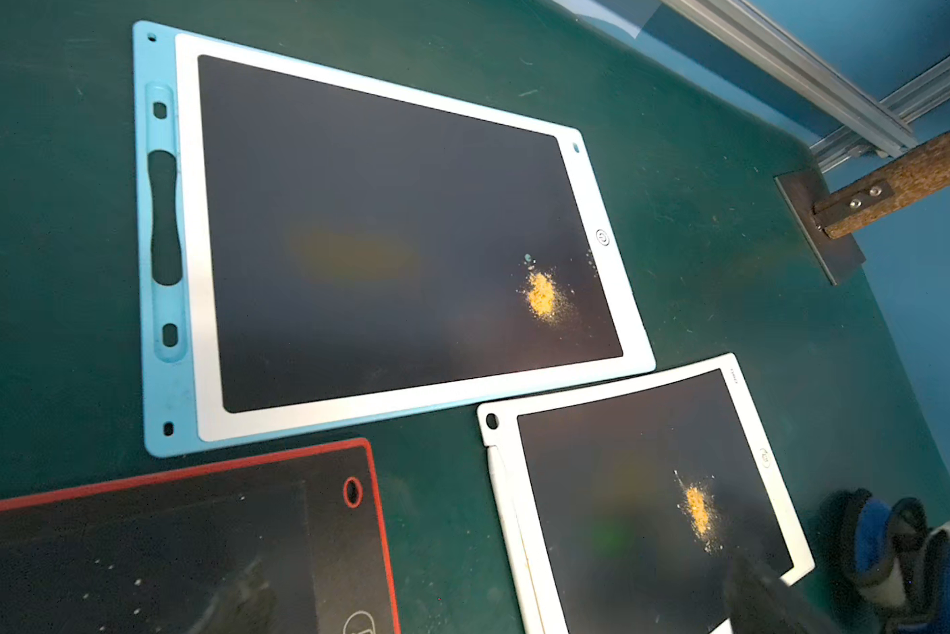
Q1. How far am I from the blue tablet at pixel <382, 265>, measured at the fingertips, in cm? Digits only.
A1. 15.7

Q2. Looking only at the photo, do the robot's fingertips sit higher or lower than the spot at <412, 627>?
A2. higher

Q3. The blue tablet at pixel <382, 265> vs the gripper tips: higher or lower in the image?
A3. higher

